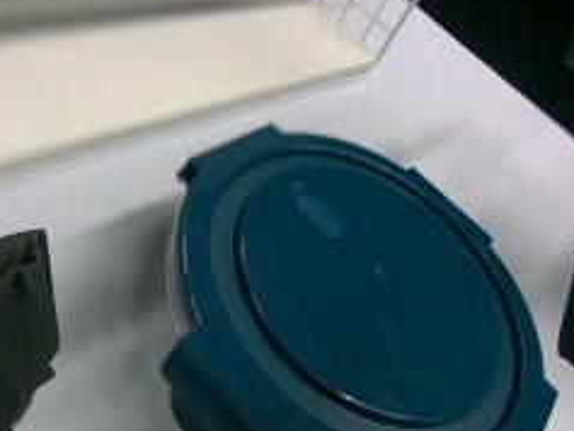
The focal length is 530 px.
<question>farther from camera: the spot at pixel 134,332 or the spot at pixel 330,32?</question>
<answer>the spot at pixel 330,32</answer>
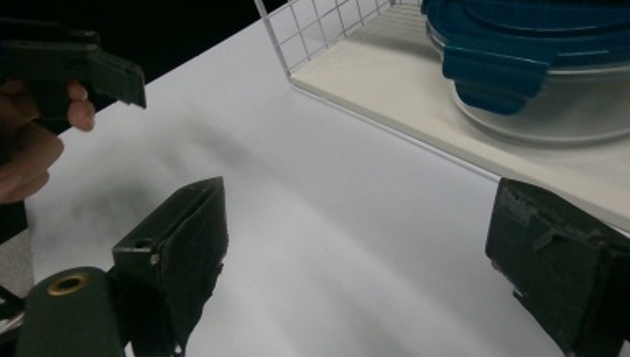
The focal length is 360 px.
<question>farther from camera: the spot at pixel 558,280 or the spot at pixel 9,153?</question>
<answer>the spot at pixel 9,153</answer>
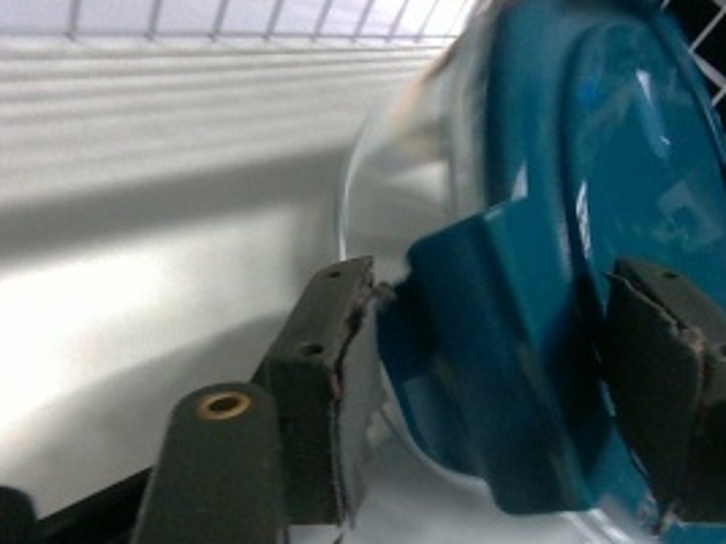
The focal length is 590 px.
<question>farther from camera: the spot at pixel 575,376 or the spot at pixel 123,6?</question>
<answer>the spot at pixel 123,6</answer>
